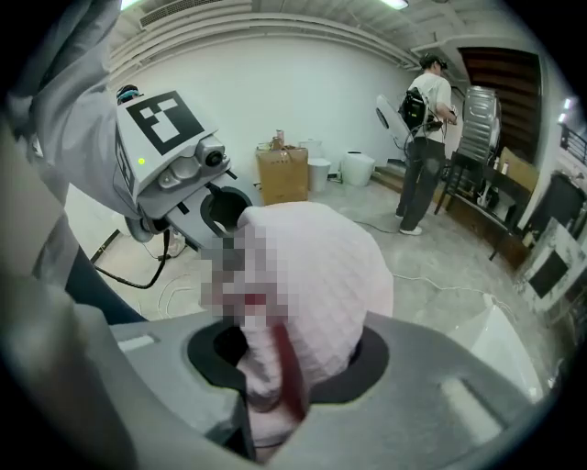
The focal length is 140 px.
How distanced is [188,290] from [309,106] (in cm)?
264.6

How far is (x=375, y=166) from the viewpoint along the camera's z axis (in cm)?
246.7

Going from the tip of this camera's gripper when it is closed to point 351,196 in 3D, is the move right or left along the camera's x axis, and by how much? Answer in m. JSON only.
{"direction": "right", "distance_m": 0.848}

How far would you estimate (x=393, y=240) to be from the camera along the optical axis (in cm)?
106.1

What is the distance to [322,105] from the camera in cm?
165.0

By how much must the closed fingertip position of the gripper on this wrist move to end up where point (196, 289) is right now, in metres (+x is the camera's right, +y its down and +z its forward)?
(-0.671, 0.358, 0.739)

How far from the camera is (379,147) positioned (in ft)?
7.26

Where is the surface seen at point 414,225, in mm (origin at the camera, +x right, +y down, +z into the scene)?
(1117, -64, 1021)

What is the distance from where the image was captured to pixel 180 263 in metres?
1.04

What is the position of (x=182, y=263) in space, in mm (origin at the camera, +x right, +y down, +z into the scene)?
(-976, 282, 1043)

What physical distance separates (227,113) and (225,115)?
0.04 metres

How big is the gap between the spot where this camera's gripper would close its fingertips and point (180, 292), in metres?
1.16

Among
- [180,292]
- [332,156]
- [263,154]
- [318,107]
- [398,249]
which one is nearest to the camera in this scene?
[180,292]

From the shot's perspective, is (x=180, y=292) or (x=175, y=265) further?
(x=175, y=265)

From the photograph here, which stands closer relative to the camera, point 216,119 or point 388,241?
point 388,241

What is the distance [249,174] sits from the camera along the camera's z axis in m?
2.11

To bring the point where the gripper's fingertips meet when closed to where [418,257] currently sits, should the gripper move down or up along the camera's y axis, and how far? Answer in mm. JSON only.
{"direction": "down", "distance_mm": 149}

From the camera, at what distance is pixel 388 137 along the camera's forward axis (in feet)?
6.94

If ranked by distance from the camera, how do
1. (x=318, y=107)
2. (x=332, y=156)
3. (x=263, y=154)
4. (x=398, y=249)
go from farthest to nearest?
(x=332, y=156) → (x=318, y=107) → (x=263, y=154) → (x=398, y=249)

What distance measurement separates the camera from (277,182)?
153.3cm

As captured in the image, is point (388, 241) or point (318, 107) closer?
point (388, 241)

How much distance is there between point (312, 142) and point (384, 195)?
1.34 meters

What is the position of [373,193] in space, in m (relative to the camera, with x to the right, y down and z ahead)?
(1.243, -0.590, 1.873)

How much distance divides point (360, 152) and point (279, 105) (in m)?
1.58

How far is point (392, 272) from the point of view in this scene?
822 mm

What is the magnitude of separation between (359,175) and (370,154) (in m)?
0.80

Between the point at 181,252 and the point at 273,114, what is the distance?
212.7 cm
